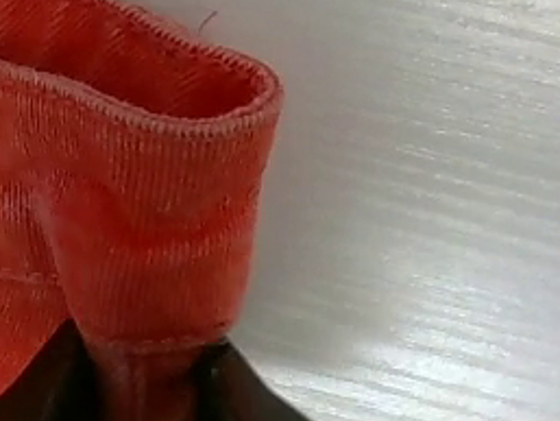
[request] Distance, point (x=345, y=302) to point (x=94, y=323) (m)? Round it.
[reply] I get 0.05 m.
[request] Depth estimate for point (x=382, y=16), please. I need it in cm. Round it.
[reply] Estimated at 14 cm.
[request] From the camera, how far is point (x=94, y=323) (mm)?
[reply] It's about 127 mm away.
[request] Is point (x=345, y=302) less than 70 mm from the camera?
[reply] no
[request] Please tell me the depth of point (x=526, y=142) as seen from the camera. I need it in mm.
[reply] About 142 mm.
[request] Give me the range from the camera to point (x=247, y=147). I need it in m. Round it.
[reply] Roughly 0.12 m from the viewpoint.
